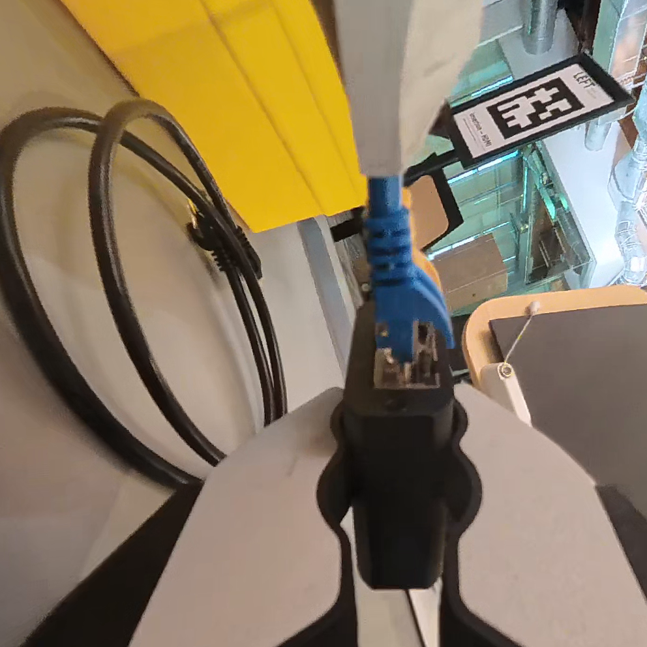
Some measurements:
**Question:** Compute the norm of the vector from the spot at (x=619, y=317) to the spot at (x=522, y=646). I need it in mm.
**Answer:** 487 mm

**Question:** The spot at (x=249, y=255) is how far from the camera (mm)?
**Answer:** 301 mm

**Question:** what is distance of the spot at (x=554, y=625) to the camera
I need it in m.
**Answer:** 0.059 m

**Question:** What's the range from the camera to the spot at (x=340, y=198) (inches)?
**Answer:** 14.2 in

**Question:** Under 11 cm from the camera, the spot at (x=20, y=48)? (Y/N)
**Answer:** N

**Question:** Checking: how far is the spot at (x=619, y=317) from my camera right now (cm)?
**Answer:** 46.8 cm

